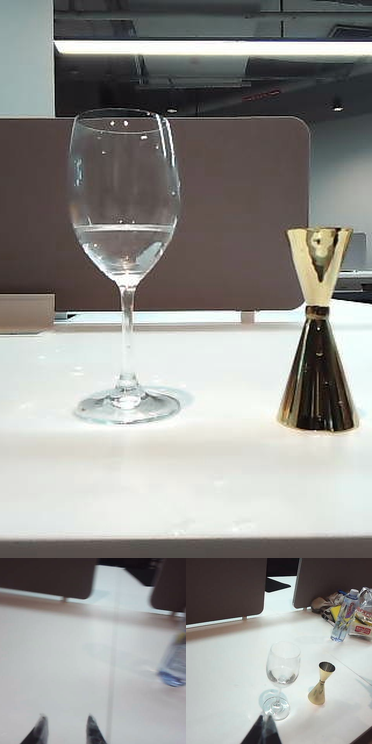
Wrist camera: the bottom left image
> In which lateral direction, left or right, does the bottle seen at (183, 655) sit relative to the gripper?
right
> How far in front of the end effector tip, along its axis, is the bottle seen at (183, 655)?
215mm
